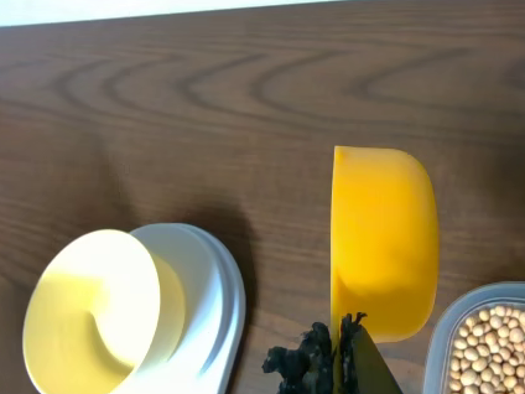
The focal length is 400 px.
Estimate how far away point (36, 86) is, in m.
0.519
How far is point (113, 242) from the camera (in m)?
0.293
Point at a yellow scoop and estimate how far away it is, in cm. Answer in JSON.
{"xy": [384, 217], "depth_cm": 11.3}
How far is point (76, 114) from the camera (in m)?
0.476
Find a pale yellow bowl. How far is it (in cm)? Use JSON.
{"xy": [107, 311], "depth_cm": 32.1}
